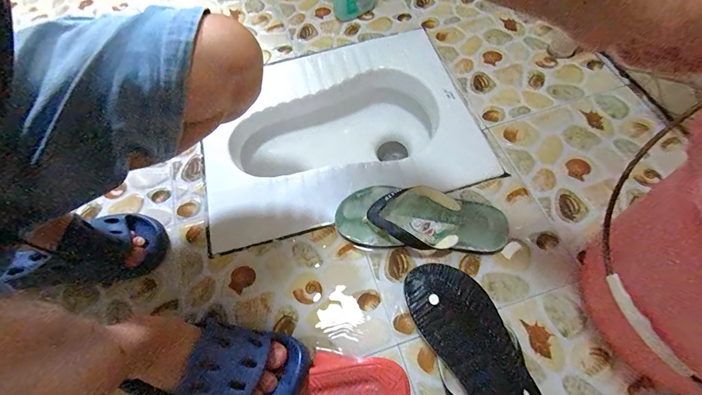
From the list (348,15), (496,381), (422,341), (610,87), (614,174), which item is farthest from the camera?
(348,15)

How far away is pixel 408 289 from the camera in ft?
1.535

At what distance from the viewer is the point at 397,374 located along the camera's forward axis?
40.5 centimetres

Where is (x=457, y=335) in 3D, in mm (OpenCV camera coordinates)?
(141, 182, 435)

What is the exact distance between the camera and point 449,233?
0.519m

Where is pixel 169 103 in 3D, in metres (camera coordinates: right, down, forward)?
(-0.204, -0.106, 0.369)

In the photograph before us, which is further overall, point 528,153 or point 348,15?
point 348,15

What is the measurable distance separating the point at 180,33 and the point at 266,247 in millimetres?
324

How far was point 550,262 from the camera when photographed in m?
0.506

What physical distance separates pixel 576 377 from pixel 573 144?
39.0 centimetres

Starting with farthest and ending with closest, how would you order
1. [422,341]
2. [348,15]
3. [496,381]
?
[348,15] > [422,341] > [496,381]

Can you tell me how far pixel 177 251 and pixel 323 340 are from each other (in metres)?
0.286

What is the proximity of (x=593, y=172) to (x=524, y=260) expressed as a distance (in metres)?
0.219

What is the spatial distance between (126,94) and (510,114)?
2.039 ft

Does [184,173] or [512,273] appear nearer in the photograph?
[512,273]

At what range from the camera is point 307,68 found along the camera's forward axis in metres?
0.729

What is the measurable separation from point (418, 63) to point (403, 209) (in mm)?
356

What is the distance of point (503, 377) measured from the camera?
0.415m

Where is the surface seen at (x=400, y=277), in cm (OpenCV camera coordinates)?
(7.8, 12.5, 51.2)

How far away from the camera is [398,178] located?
58.0 cm

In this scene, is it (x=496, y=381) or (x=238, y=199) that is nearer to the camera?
(x=496, y=381)

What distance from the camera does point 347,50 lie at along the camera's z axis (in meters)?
0.742

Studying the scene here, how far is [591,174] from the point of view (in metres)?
0.573
